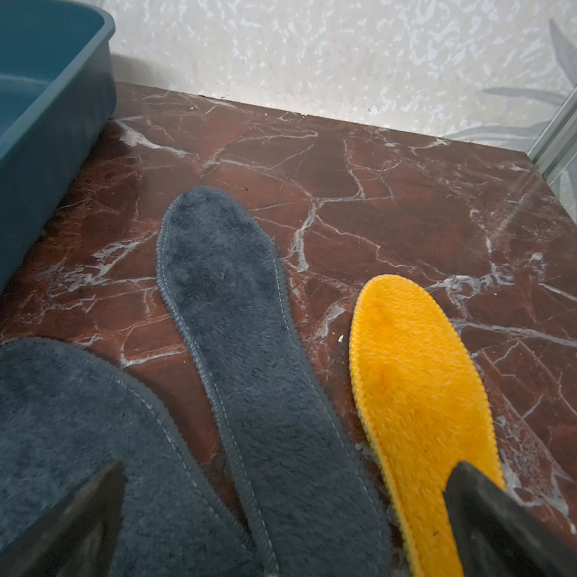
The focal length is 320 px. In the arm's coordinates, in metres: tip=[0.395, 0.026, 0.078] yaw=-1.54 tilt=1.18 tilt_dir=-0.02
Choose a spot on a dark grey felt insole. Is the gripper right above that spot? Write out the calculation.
Dark grey felt insole: pixel (311, 503)
Spot straight below the gripper: (267, 513)
Error right in the picture ≈ 0.020 m
Error up in the picture ≈ 0.004 m
Picture right, in the arm's axes = (cos(yaw), sin(yaw)) = (cos(-1.54), sin(-1.54)) = (0.031, -1.000)
Picture up, in the arm's axes = (-sin(yaw), cos(yaw)) = (1.000, 0.031)
Move = error right × picture right + error up × picture up = 0.020 × (0.031, -1.000) + 0.004 × (1.000, 0.031) = (0.005, -0.020) m
New position = tip + move = (0.395, 0.026) + (0.005, -0.020) = (0.400, 0.006) m
Distance to move = √(0.005² + (-0.020)²) = 0.021 m
Lined up (within 0.02 m)? 0.021 ≥ 0.02, so no
